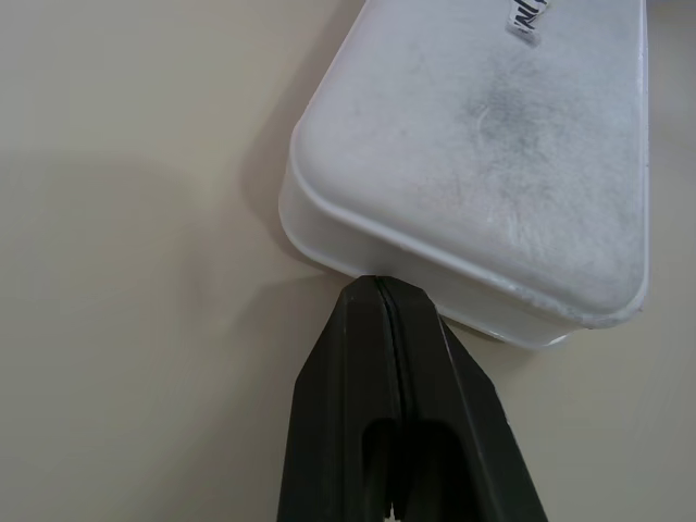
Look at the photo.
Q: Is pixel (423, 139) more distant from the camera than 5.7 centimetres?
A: Yep
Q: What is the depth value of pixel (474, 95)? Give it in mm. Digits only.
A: 95
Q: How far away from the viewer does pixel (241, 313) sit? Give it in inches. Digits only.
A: 3.7
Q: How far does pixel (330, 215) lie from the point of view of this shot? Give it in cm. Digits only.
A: 8.4
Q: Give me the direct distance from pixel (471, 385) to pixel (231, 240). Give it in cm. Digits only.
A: 6.2
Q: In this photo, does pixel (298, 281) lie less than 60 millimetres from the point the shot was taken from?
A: Nope
